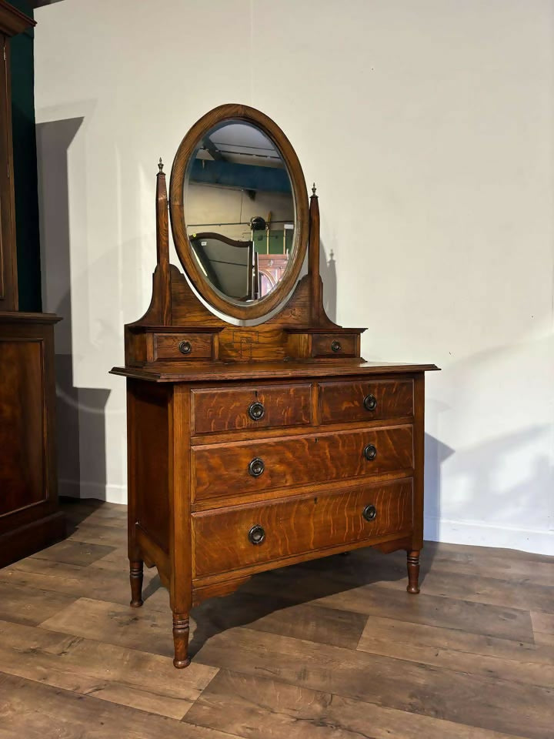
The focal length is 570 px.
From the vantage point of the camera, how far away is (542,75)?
8.70 feet

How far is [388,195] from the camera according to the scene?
9.66 ft

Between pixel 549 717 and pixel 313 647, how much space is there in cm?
71

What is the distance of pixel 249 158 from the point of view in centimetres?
241

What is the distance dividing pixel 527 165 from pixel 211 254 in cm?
158

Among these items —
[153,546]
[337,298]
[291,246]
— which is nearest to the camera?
[153,546]

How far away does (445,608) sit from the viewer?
7.18 ft

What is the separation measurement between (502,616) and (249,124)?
218cm

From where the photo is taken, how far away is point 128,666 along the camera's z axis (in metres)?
1.80

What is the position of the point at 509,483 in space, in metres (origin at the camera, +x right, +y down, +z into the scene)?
(1.14, 0.56, 2.81)

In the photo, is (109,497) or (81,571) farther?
(109,497)

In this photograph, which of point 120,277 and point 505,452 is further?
point 120,277

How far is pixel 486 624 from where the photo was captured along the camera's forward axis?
6.79 ft

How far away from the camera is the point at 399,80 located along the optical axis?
2.88m

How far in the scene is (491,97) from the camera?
2.74 metres

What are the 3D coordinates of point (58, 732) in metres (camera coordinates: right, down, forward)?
(-0.58, 0.96, 1.51)

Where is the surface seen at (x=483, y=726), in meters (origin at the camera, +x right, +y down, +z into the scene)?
(0.55, 0.95, 1.53)

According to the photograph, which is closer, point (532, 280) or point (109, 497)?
point (532, 280)

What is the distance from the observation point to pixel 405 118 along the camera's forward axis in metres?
2.89

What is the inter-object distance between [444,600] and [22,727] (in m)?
1.53

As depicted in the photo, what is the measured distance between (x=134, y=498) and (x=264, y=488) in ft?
1.86

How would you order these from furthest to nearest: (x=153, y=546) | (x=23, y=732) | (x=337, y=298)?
(x=337, y=298) → (x=153, y=546) → (x=23, y=732)

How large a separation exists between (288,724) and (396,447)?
1035 millimetres
